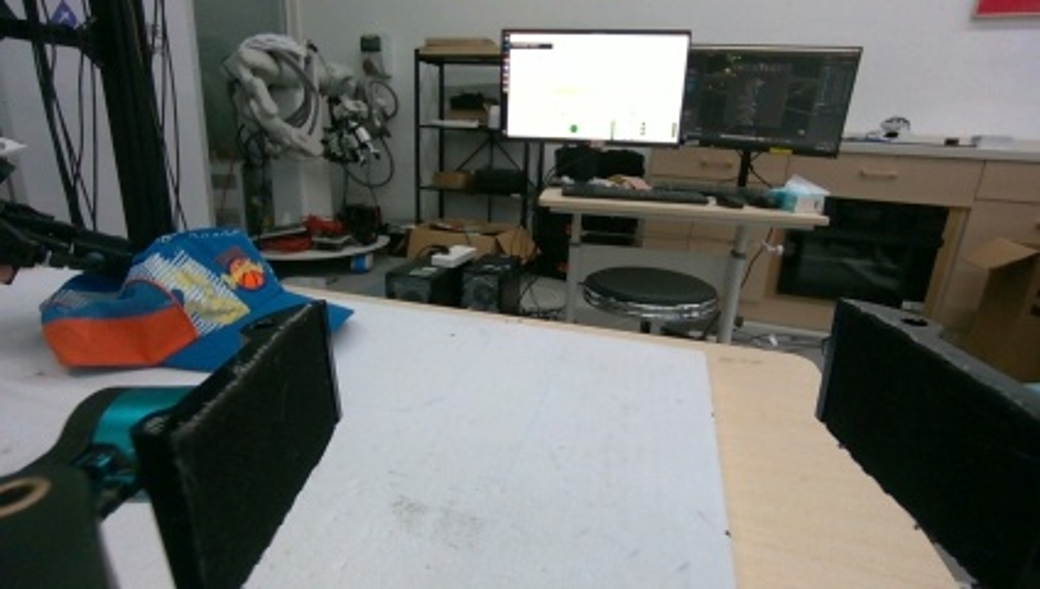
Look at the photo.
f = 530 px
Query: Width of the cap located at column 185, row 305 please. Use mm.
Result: Best guess: 109 mm.
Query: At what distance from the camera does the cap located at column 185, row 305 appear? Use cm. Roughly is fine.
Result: Approximately 42 cm.
